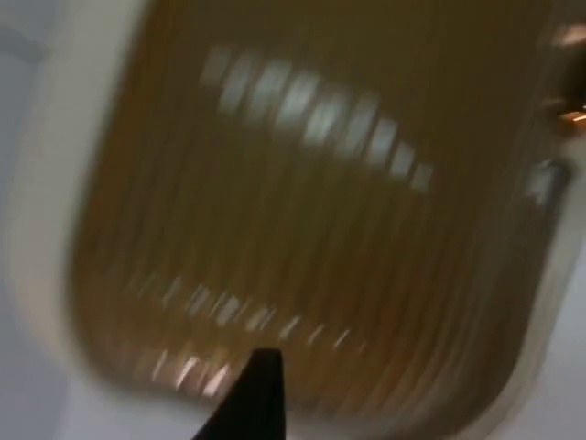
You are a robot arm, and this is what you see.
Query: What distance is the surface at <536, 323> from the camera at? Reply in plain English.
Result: The depth of the surface at <536, 323> is 0.338 metres.
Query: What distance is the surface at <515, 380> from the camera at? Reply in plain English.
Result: The depth of the surface at <515, 380> is 0.340 metres.
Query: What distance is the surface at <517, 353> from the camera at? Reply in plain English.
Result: The depth of the surface at <517, 353> is 0.339 metres.
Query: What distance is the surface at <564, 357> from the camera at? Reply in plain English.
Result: The depth of the surface at <564, 357> is 0.327 metres.
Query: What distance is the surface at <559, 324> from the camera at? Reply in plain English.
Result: The depth of the surface at <559, 324> is 0.331 metres.
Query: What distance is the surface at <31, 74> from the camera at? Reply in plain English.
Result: The depth of the surface at <31, 74> is 0.455 metres.
